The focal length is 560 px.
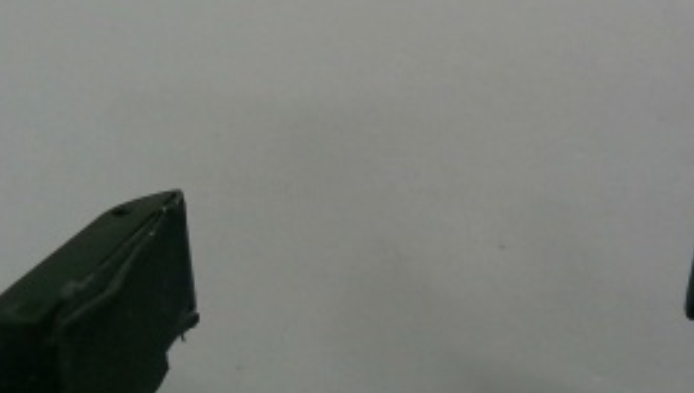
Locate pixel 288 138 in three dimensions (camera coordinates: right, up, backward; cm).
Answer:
(-1.8, 1.8, -17.5)

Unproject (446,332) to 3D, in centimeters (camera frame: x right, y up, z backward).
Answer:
(2.5, -3.4, -14.0)

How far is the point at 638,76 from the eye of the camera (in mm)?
187

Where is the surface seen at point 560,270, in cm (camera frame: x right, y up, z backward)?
(5.8, -2.0, -14.8)

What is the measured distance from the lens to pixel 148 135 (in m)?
0.177

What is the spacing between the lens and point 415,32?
201mm

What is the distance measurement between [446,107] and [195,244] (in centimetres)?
8.8

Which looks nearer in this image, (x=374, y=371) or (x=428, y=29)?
(x=374, y=371)

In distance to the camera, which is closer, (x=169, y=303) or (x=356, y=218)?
(x=169, y=303)

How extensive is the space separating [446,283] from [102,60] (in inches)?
5.43

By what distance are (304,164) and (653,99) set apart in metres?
0.118

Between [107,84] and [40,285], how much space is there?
0.449ft

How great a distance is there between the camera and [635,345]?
0.447ft

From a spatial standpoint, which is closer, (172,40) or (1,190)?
(1,190)

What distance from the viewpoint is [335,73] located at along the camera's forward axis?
190 mm

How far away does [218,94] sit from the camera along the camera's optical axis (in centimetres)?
18.6

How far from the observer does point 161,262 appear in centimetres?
8.5

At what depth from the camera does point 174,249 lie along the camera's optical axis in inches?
3.52

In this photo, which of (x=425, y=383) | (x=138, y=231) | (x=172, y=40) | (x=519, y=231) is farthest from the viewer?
(x=172, y=40)

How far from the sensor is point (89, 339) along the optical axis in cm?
6.8

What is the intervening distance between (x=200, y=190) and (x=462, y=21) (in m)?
0.112

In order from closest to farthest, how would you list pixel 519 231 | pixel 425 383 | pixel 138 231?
1. pixel 138 231
2. pixel 425 383
3. pixel 519 231

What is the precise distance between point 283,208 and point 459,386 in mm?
67
